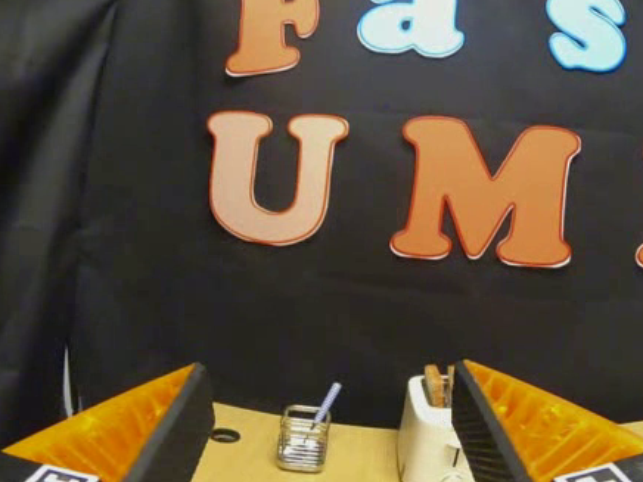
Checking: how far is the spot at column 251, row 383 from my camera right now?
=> around 94.6 cm
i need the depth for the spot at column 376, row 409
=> around 88.4 cm
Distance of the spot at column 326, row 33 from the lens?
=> around 92.9 cm
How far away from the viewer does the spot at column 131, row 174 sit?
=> around 97.5 cm
